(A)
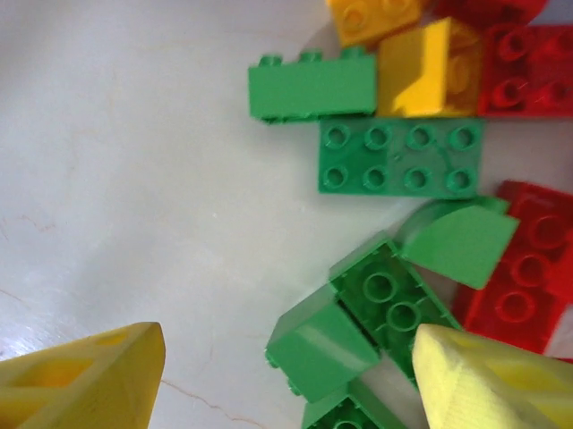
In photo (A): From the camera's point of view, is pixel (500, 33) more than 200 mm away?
No
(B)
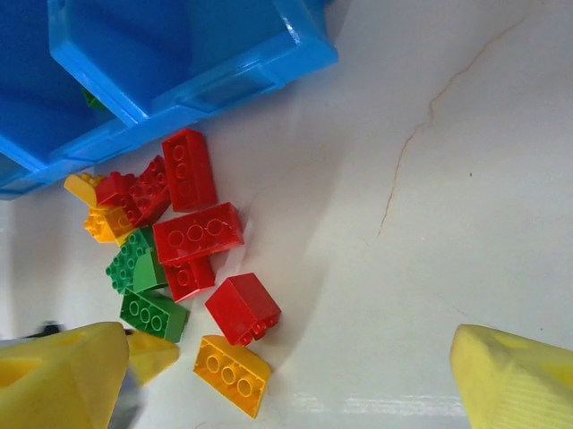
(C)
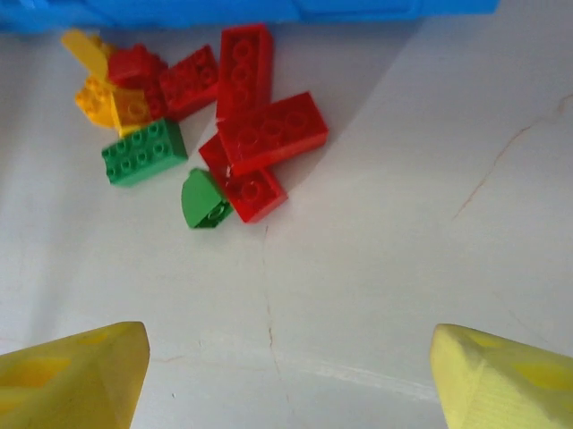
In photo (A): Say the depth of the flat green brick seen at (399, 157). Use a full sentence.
The flat green brick seen at (399, 157) lies at roughly 139 mm from the camera.
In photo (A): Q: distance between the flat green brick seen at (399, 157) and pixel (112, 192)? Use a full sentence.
As the crow flies, the flat green brick seen at (399, 157) to pixel (112, 192) is 146 mm.
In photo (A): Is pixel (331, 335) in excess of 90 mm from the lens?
Yes
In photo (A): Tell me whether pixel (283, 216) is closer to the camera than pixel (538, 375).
No
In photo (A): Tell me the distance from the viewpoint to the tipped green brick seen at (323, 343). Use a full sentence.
The distance from the camera to the tipped green brick seen at (323, 343) is 146 mm.
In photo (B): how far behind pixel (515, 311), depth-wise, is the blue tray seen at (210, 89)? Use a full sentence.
With pixel (515, 311) set to zero depth, the blue tray seen at (210, 89) sits at 50 mm.
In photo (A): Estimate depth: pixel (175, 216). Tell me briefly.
The distance from the camera to pixel (175, 216) is 182 mm.
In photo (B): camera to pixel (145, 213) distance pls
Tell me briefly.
The z-distance from the camera to pixel (145, 213) is 316 mm.
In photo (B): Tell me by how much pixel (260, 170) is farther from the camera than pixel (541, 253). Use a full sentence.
The depth of pixel (260, 170) exceeds that of pixel (541, 253) by 94 mm.
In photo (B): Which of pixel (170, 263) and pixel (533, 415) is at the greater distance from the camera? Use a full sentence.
In terms of distance to the camera, between pixel (170, 263) and pixel (533, 415) the larger belongs to pixel (170, 263).
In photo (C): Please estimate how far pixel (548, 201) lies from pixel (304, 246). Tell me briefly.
Going straight from pixel (548, 201) to pixel (304, 246) covers 145 mm.
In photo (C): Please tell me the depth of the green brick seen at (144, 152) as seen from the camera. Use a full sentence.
Measured from the camera, the green brick seen at (144, 152) is 260 mm away.
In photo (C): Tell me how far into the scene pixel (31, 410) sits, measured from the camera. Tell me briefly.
From the lens, pixel (31, 410) is about 55 mm away.
